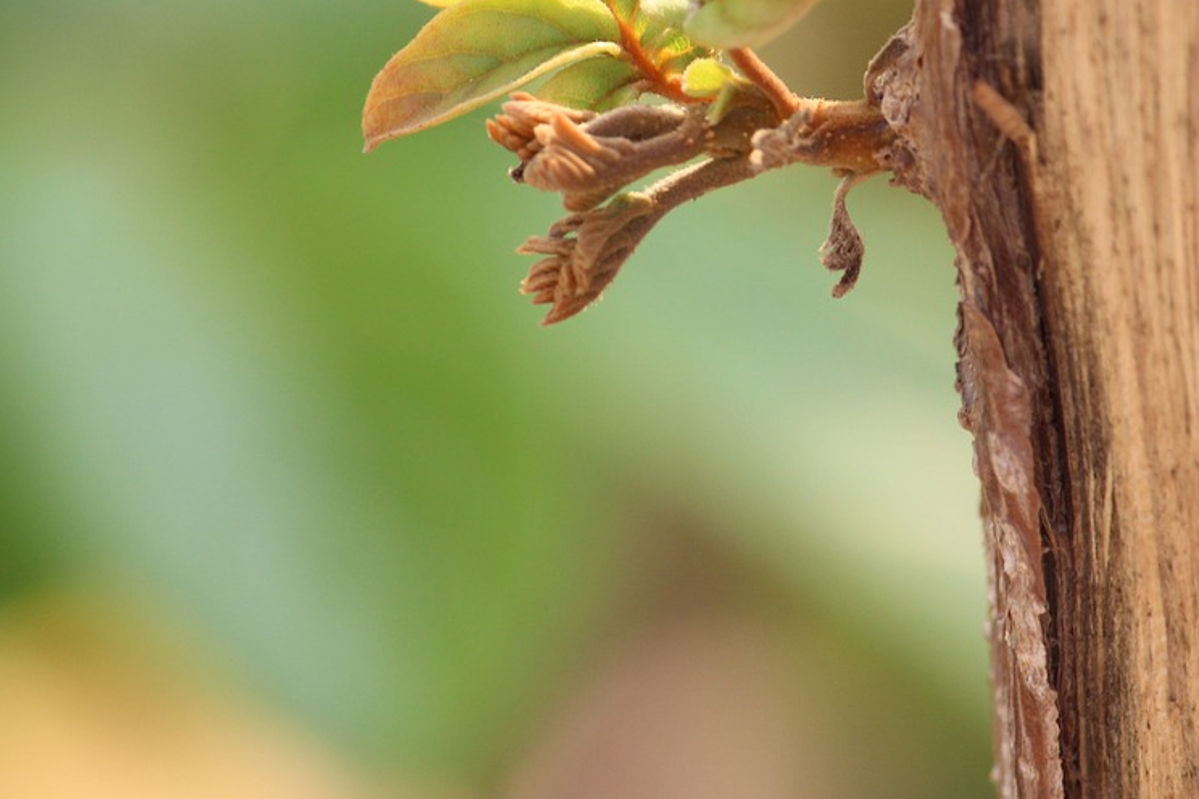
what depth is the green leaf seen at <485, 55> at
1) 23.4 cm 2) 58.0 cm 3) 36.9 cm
1) 23.4 cm

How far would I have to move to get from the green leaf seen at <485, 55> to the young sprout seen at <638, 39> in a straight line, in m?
0.013 m

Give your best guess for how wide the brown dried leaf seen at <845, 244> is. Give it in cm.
0.3 cm

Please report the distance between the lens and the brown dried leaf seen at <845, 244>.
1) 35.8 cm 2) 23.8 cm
2) 23.8 cm

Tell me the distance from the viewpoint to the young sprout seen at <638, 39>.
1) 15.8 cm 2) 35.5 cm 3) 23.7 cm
3) 23.7 cm

